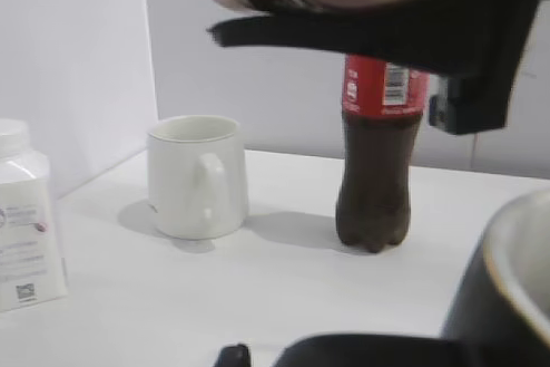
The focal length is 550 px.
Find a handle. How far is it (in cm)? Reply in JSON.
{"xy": [363, 364], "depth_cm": 7.5}
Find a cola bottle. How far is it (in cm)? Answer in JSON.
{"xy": [376, 157], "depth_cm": 42.5}
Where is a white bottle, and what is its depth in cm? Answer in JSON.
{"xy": [8, 219], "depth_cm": 36.1}
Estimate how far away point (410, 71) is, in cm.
39.6
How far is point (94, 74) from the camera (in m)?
0.61
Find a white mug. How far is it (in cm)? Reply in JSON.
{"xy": [197, 174], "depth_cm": 44.8}
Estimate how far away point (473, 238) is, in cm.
47.7
